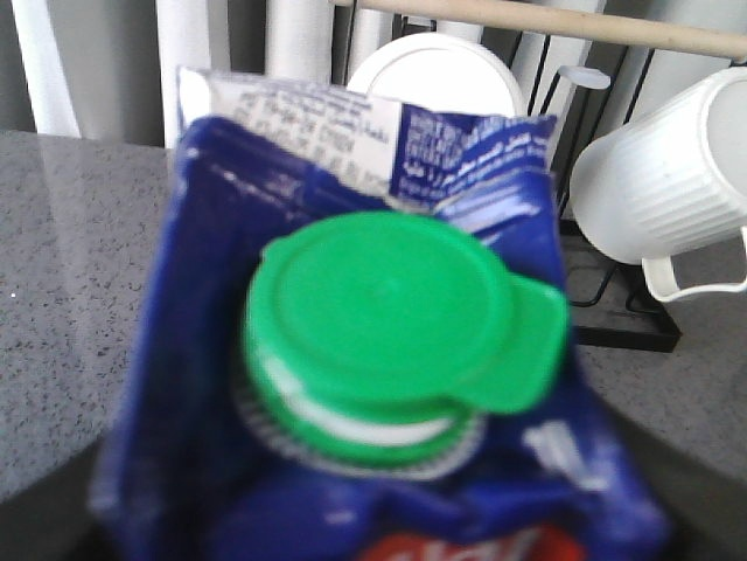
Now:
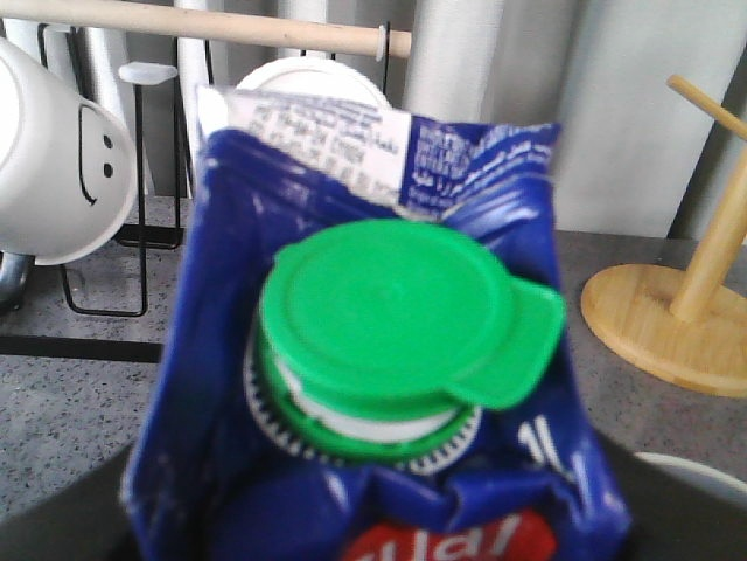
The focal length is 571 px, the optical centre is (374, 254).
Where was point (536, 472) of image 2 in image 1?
on the gripper
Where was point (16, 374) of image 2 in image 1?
hidden
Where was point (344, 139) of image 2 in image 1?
moved
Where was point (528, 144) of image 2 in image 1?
moved
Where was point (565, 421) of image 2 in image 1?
on the gripper
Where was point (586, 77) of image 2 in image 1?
out of view
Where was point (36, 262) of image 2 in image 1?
hidden
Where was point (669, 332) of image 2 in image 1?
out of view
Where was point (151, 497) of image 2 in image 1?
on the gripper
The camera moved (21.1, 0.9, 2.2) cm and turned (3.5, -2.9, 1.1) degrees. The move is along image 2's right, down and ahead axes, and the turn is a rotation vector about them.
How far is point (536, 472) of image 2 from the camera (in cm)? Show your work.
Match in image 1: it moves with the camera, so can't triangulate
Depth by eye ~ 6.6 cm
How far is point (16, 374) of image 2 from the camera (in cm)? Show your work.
Match in image 1: hidden, so can't triangulate
Depth by eye ~ 31.8 cm
